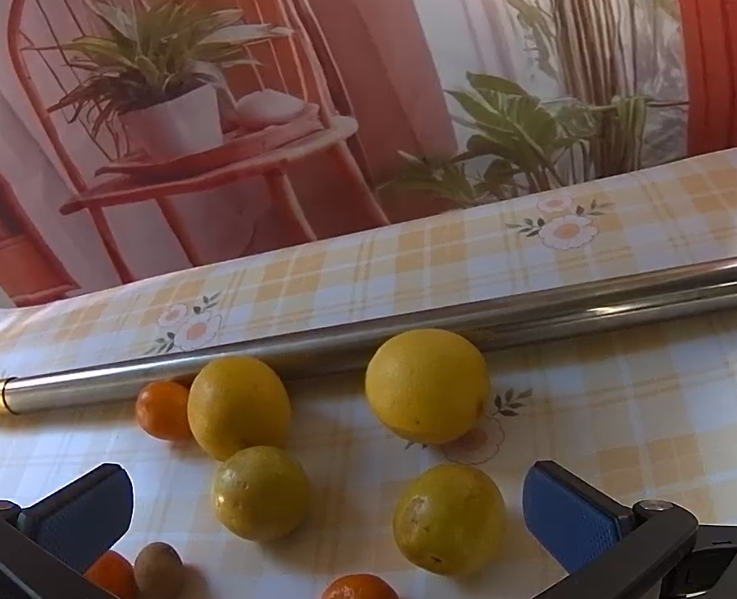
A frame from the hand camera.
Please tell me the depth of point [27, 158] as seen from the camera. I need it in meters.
0.771 meters
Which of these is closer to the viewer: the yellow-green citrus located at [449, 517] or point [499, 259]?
the yellow-green citrus located at [449, 517]
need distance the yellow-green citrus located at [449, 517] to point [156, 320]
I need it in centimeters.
31.7 centimeters
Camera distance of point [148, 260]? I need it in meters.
0.893 meters
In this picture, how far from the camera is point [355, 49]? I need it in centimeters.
63.9 centimeters
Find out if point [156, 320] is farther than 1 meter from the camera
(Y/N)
N
